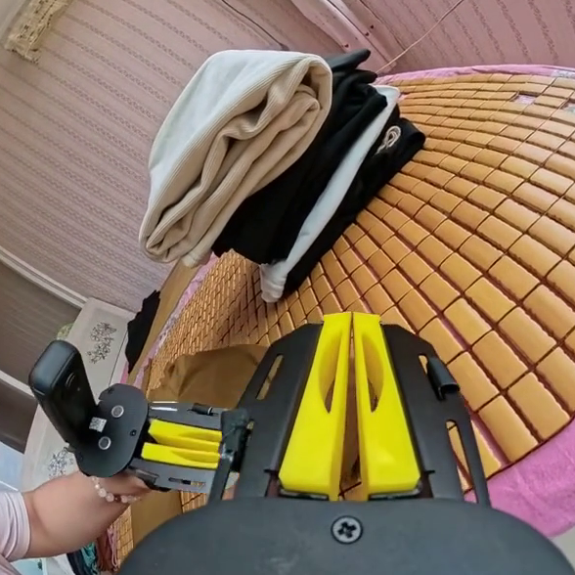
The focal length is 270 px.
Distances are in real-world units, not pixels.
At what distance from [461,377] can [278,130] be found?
0.981ft

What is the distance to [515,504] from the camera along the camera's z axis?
91mm

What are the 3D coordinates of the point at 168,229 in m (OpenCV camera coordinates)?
(-0.147, -0.072, 0.326)

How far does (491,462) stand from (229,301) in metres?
0.610

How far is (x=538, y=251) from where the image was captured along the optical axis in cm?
15.3

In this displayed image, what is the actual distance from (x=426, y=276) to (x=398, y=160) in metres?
0.219

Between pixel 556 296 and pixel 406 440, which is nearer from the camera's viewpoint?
pixel 406 440

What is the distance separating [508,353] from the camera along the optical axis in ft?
0.465

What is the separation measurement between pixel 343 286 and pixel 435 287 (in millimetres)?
127

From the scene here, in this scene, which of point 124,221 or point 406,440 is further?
point 124,221

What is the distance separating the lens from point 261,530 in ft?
0.136

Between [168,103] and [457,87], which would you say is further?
[168,103]

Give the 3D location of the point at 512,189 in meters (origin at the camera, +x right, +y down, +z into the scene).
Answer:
(0.209, -0.102, 0.196)

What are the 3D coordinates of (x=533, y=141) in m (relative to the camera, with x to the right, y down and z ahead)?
(0.251, -0.170, 0.193)

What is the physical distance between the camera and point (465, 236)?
0.221m

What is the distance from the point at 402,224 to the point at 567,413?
0.851 ft

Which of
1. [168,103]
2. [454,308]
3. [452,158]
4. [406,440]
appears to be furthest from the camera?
[168,103]

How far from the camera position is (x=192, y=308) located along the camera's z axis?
3.148 ft

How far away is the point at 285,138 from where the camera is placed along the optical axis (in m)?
0.296

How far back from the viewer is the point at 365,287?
301 millimetres

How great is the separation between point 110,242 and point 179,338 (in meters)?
1.376

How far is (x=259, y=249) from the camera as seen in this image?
36.4cm

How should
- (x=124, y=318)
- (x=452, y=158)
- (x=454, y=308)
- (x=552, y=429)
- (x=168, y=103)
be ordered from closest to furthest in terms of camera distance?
(x=552, y=429) → (x=454, y=308) → (x=452, y=158) → (x=168, y=103) → (x=124, y=318)
